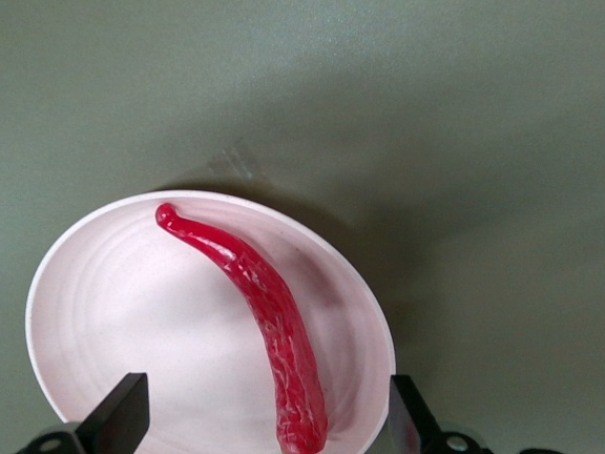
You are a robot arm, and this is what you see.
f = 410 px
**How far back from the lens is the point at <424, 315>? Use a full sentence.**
In camera coordinates, the point at <424, 315> has a depth of 0.219 metres.

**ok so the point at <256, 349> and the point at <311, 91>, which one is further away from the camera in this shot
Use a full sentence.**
For the point at <256, 349> versus the point at <311, 91>, the deeper object is the point at <256, 349>.

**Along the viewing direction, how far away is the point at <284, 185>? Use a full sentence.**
The camera is separated from the point at <284, 185> by 0.201 metres.

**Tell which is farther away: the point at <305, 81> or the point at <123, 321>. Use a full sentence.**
As for the point at <305, 81> and the point at <123, 321>, the farther away is the point at <123, 321>.

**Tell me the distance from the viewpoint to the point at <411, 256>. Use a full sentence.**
The point at <411, 256> has a depth from the camera of 0.208 metres.

